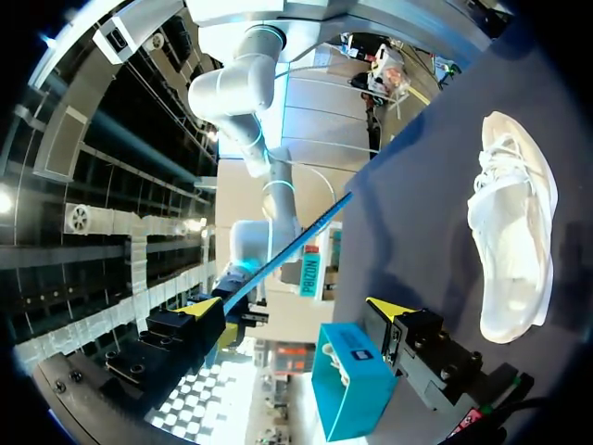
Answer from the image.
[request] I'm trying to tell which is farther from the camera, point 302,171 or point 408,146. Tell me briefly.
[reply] When point 302,171 and point 408,146 are compared by camera distance, the farther is point 302,171.
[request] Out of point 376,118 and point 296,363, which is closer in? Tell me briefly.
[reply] Weighing point 376,118 against point 296,363 for camera distance, the nearer is point 376,118.
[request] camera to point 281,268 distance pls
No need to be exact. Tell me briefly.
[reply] Point 281,268 appears at a camera distance of 1.9 m.
